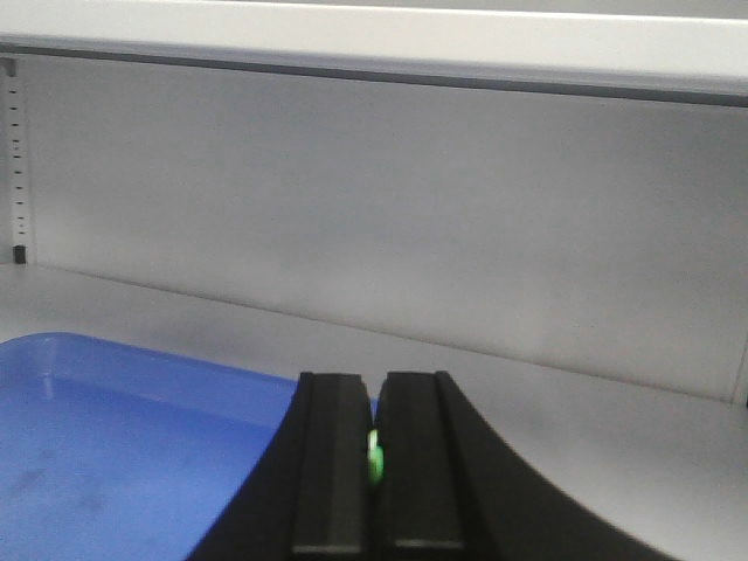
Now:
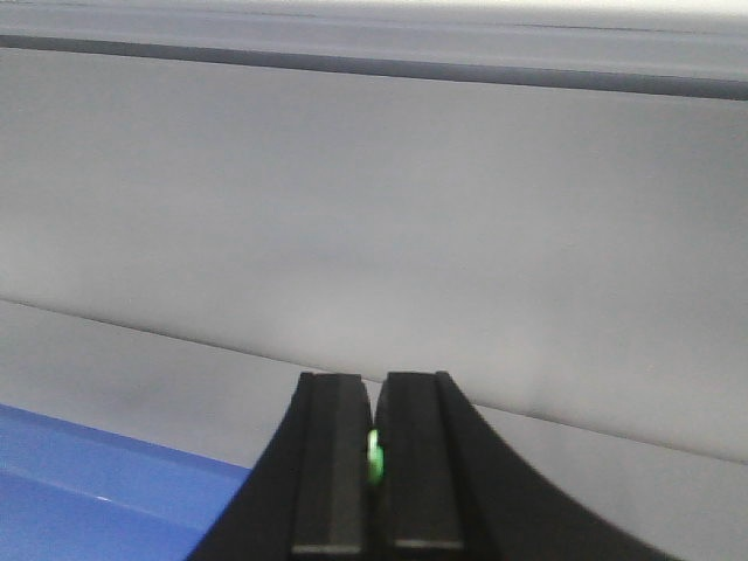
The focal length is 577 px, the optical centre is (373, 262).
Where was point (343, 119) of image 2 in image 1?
[380, 117]
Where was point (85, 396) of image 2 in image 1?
[168, 344]
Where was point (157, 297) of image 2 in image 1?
[213, 268]
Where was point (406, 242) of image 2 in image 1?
[431, 219]
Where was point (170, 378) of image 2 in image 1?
[232, 332]
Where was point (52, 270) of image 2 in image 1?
[119, 245]
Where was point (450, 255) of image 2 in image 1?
[468, 230]
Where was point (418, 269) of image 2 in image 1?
[441, 242]
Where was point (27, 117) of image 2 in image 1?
[103, 112]
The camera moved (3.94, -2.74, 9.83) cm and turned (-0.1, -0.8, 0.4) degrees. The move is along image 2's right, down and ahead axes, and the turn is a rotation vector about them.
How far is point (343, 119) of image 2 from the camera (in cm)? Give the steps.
Same point in image 1: (380, 117)
Lens distortion: small
With the camera's turn undone = (380, 117) rotated by (0.1, 0.8, -0.4) degrees = (387, 116)
Disparity in x = 387 − 343 = 44 px
Pixels from centre = 387 − 373 = 14 px
Depth = (focal length × move right − pixels from centre × move ahead) ÷ disparity = (577 × 3.94 − 14 × 9.83) ÷ 44 = (2273.38 − 137.62) ÷ 44 = 2135.76 ÷ 44 = 48.5 cm
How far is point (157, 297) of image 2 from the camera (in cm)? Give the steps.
Same point in image 1: (213, 268)
Lens distortion: small
With the camera's turn undone = (213, 268) rotated by (0.1, 0.8, -0.4) degrees = (222, 268)
Disparity in x = 222 − 157 = 65 px
Pixels from centre = 222 − 373 = -151 px
Depth = (focal length × move right − pixels from centre × move ahead) ÷ disparity = (577 × 3.94 − (-151) × 9.83) ÷ 65 = (2273.38 − (-1484.33)) ÷ 65 = 3757.71 ÷ 65 = 57.8 cm
